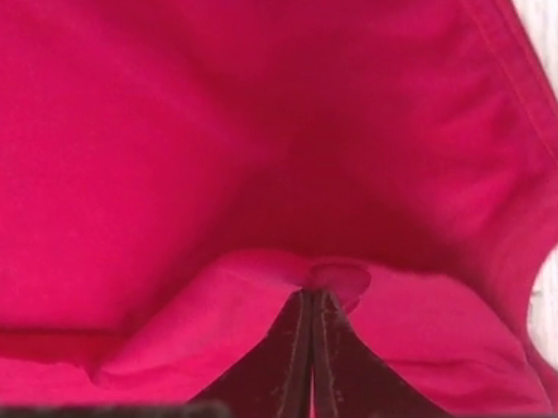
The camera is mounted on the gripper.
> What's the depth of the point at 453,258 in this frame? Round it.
0.23 meters
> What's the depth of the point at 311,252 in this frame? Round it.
0.25 meters
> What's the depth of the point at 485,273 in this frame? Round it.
0.24 meters
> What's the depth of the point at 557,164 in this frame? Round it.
0.20 meters
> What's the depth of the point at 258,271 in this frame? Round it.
0.25 meters
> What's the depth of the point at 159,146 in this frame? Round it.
0.22 meters
